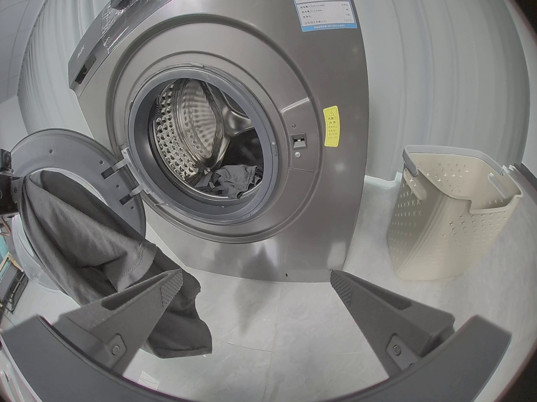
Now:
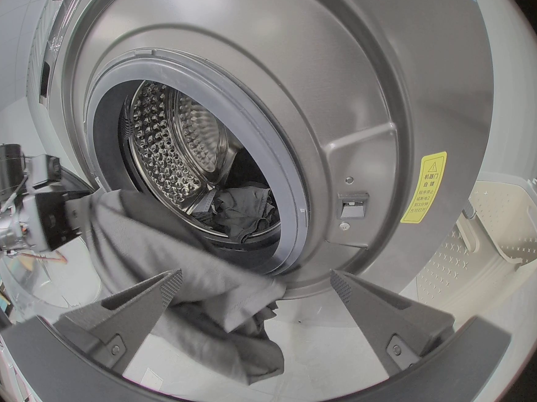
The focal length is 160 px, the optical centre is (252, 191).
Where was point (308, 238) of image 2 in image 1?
[279, 166]
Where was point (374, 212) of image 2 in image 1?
[311, 144]
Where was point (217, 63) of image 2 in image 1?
[234, 75]
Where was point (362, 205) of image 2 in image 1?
[304, 140]
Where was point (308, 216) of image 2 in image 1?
[277, 149]
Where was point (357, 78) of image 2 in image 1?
[290, 81]
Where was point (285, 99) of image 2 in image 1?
[262, 91]
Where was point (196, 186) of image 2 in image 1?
[195, 170]
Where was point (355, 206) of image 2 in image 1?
[300, 141]
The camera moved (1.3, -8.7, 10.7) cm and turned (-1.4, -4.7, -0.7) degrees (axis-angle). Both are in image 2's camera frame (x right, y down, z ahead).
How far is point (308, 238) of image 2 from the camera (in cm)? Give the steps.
In image 1: (279, 166)
Lens distortion: small
With the camera's turn undone = (279, 166) rotated by (1.4, 4.7, 0.7) degrees = (293, 162)
Shift in y = 162 − 238 = -76 px
Pixels from centre = 162 − 191 = -29 px
Depth = (focal length × move down − pixels from centre × move ahead) ÷ shift = (160 × (-8.7) − (-29) × 10.7) ÷ (-76) = (-1392 − (-310.3)) ÷ (-76) = -1081.7 ÷ (-76) = 14.2 cm
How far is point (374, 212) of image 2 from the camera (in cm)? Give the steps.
In image 1: (311, 144)
Lens distortion: too large to triangulate
Estimated depth ≈ 9.8 cm
